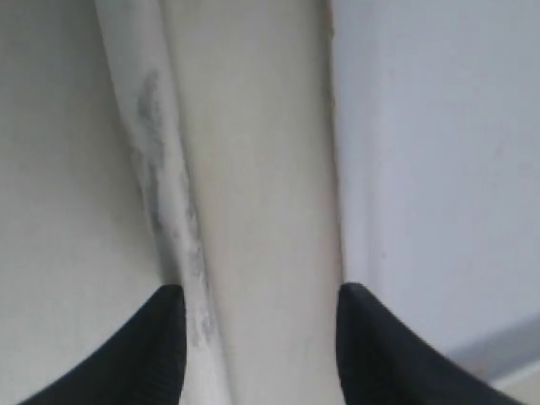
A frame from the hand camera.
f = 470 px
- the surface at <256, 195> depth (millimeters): 138
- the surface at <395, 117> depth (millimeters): 147
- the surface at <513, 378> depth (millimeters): 226
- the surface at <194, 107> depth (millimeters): 121
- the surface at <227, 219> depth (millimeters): 136
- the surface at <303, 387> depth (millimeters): 170
